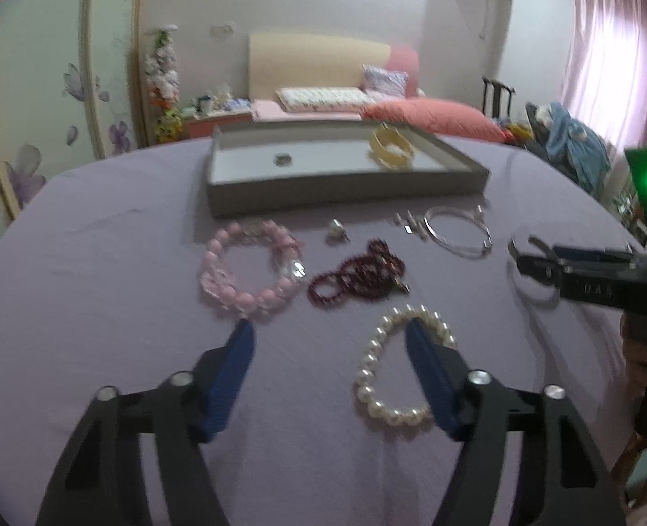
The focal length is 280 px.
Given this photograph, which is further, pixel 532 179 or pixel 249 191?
pixel 532 179

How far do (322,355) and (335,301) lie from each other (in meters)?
0.040

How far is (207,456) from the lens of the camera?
0.325 feet

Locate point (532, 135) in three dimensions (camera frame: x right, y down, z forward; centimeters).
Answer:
(169.7, -102.4, 161.4)

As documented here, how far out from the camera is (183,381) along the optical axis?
70 millimetres

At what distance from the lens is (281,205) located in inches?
9.50

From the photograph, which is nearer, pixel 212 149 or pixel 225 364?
pixel 225 364

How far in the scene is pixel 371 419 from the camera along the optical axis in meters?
0.121

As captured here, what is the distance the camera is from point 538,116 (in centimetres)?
143.8

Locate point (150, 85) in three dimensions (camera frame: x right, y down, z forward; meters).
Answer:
(-1.210, -1.209, 1.355)

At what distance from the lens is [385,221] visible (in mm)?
245

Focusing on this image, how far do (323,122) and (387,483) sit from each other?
43.5cm

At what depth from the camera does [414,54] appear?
6.097 feet

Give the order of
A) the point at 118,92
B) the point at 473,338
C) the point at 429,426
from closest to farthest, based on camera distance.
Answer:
the point at 429,426
the point at 473,338
the point at 118,92

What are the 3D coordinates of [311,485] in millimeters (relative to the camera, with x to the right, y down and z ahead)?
(-6, 99, 95)

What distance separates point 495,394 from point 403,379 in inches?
3.10

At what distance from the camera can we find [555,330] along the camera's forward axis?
0.158 metres

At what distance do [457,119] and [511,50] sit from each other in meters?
2.105

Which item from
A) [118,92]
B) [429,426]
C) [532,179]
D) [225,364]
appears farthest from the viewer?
[118,92]

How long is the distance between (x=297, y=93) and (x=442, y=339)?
6.463 feet

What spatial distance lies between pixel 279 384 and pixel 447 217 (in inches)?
8.83

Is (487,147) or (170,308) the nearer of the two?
(170,308)

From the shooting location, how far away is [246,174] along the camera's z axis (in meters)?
0.297
